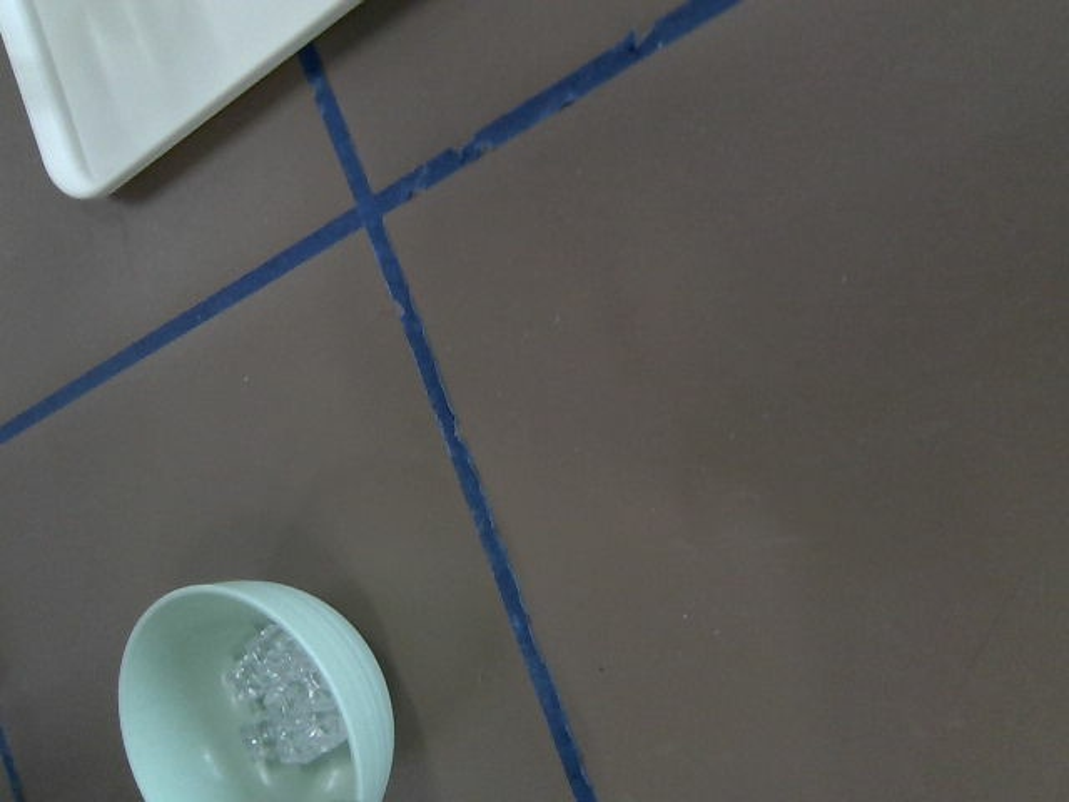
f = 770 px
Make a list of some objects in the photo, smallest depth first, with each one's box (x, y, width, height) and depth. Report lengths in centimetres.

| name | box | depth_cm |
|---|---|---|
| light green bowl | [119, 581, 275, 221] | 36.8 |
| white tray | [0, 0, 359, 197] | 38.8 |

